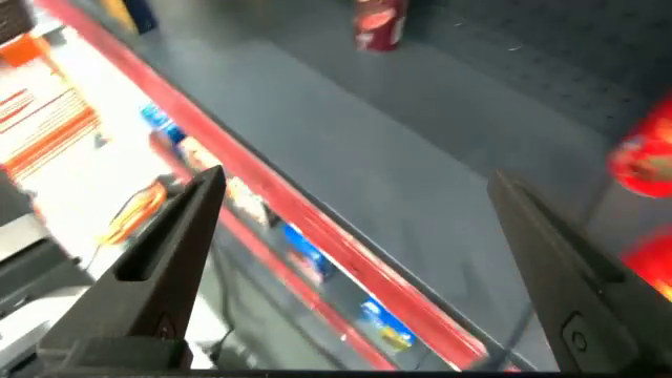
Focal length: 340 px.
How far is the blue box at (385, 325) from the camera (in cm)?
53.1
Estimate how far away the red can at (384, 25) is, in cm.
43.9
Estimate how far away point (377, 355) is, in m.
0.63
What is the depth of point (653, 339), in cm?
6.3
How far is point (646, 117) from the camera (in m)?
0.36
